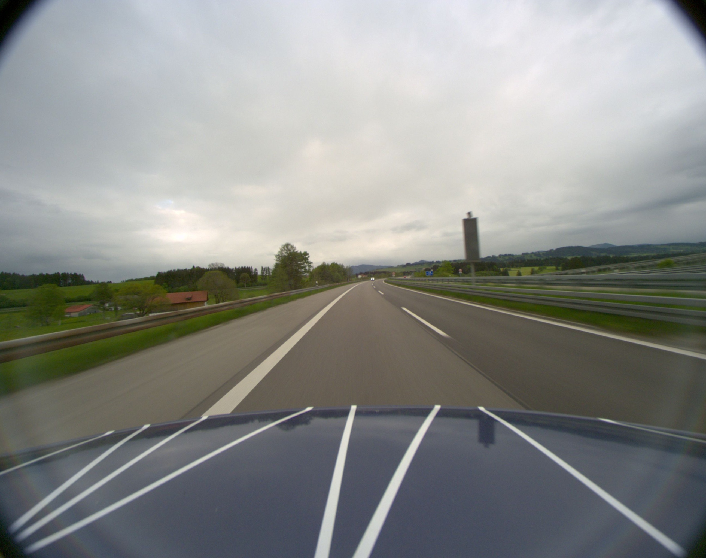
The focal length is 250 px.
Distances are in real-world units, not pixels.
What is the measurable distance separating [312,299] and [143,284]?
84.6 meters

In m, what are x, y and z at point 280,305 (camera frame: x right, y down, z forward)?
(-4.81, 1.52, 16.14)

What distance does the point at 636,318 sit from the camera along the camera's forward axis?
6.20 meters

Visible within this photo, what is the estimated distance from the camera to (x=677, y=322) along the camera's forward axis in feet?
17.7

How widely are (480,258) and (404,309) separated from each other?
870 centimetres

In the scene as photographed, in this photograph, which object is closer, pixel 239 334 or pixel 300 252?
pixel 239 334

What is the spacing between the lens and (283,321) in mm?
10005

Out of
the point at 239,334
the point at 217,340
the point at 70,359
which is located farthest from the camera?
the point at 239,334

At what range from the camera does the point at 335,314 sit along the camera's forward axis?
11500 mm

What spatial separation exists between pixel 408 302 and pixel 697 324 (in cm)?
1239

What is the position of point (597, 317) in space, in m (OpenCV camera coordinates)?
(7.17, 1.05, 7.31)

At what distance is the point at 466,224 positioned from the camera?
18.0m

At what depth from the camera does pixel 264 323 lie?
9.82 meters

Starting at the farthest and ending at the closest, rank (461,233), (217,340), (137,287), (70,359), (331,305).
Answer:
(137,287) > (461,233) > (331,305) > (217,340) > (70,359)

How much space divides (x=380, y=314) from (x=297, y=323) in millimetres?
3852

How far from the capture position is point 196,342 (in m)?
6.97

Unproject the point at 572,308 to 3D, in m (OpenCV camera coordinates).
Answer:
(7.06, 0.85, 8.03)

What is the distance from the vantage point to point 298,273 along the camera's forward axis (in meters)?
46.9

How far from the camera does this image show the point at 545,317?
342 inches

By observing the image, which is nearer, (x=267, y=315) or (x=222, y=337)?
(x=222, y=337)

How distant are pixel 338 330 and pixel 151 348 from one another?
194 inches

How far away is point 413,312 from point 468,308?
3.24 m

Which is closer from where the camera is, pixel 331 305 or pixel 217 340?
pixel 217 340
